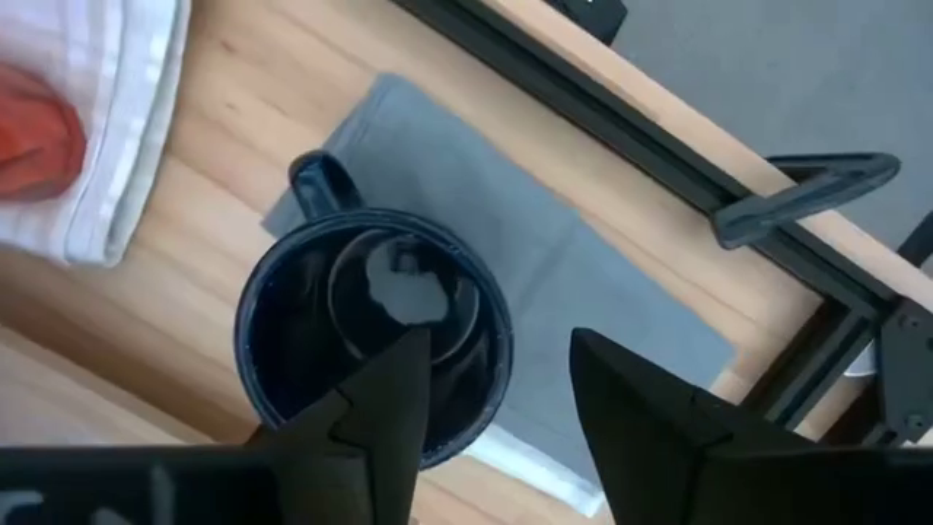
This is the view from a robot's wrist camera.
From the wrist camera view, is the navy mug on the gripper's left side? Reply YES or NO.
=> YES
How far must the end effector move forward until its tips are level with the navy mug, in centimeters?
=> ~10.8 cm
